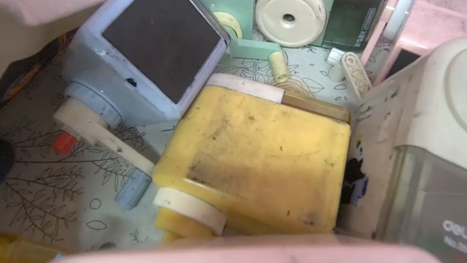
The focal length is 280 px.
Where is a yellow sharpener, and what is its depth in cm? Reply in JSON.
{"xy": [250, 167], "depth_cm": 12.2}
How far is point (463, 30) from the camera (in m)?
0.150
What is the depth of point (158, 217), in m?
0.126
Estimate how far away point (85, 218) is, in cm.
15.8
